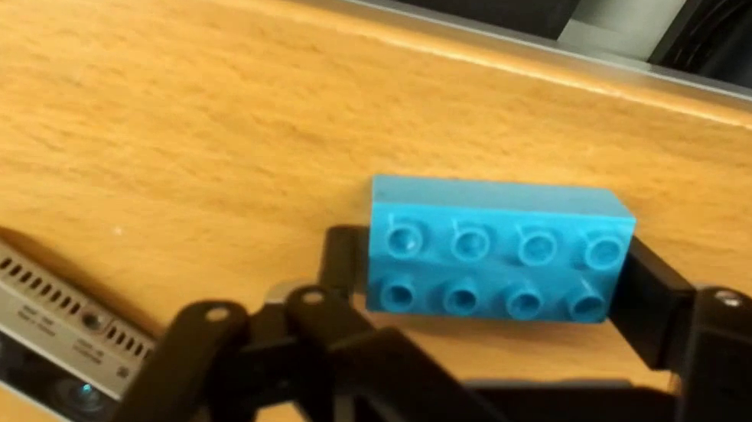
width of the blue block in scene ... 3.7 centimetres
est. length of the blue block ... 6.5 centimetres
